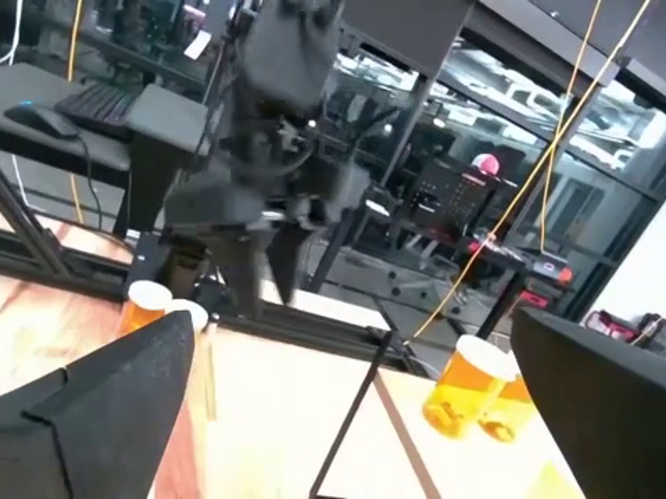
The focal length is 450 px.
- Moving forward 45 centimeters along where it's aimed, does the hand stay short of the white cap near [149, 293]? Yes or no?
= no
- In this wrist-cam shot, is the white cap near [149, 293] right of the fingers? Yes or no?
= no
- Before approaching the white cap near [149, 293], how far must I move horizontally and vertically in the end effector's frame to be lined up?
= left by 19.2 centimeters, then down by 16.0 centimeters
